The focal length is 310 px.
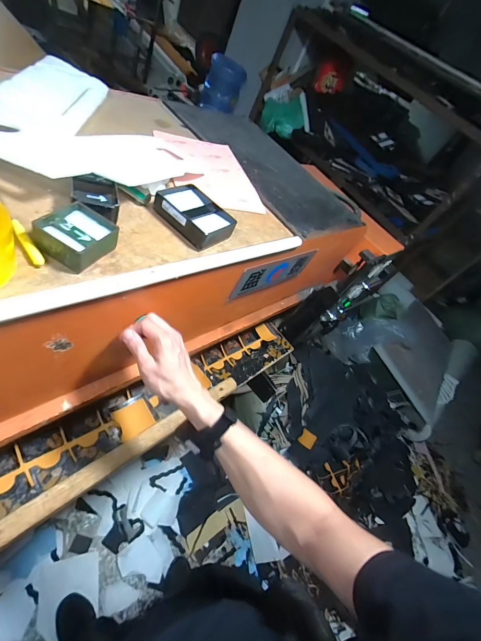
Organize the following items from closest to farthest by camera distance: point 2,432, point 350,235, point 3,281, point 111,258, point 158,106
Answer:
point 3,281, point 111,258, point 2,432, point 158,106, point 350,235

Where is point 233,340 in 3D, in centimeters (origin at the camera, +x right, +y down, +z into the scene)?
(-2.0, 5.9, 92.9)

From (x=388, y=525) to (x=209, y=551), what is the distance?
2.980ft

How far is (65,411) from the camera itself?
1.701 feet

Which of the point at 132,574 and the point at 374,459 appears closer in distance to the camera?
the point at 132,574

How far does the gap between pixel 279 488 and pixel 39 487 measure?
0.429 m

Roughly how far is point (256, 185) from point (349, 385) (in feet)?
4.100

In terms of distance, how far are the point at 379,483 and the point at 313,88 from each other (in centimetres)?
244.3

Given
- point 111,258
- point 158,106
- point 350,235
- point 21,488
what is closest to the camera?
point 111,258

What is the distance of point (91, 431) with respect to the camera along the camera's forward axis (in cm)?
61.7

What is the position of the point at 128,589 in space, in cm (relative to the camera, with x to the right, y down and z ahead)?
(-44.1, 105.5, 120.0)

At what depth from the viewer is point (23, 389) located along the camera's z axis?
46.4 cm

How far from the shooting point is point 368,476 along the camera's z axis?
5.068 ft

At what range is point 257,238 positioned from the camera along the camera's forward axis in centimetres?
58.0

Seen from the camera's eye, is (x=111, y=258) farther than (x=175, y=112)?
No

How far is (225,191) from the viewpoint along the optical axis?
641mm

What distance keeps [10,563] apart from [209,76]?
2795 mm

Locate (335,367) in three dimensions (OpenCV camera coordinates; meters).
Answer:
(0.504, 0.251, 1.627)

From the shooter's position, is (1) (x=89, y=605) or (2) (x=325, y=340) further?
(2) (x=325, y=340)

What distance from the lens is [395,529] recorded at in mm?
1559

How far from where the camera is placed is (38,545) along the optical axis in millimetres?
1157

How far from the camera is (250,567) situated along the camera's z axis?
4.571ft

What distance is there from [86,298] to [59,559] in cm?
132.9
